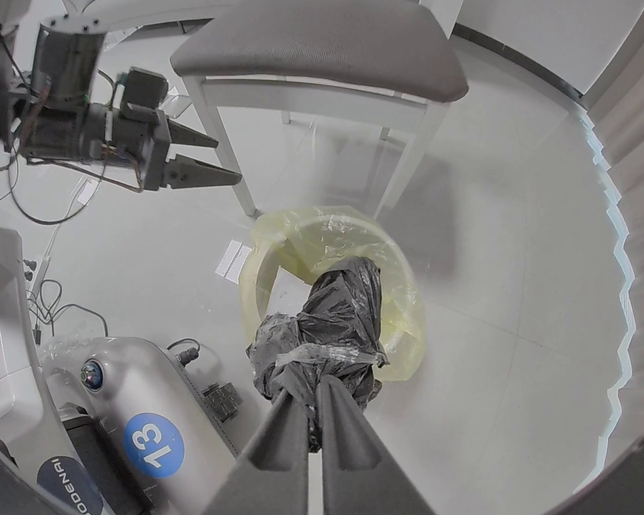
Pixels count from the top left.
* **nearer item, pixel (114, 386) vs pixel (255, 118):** pixel (114, 386)
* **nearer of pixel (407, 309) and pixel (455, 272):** pixel (407, 309)
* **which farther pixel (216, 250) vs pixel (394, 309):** pixel (216, 250)
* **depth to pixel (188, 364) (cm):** 51
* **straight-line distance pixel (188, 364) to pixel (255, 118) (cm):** 81
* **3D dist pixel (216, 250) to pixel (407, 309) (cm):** 49
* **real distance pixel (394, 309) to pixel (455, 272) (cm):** 37
